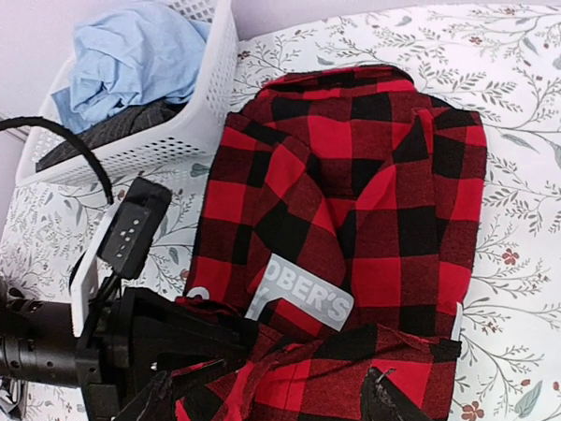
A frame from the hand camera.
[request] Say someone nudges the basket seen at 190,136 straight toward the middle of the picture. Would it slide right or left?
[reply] right
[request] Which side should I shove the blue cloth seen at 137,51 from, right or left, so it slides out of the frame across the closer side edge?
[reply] right
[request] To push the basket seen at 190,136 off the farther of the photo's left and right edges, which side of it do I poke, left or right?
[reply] left
